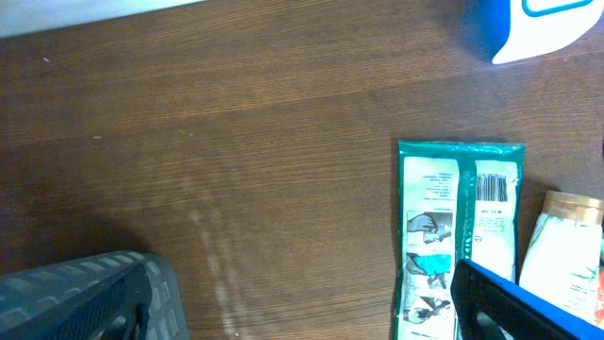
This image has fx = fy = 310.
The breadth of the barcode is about 1.3 inches.
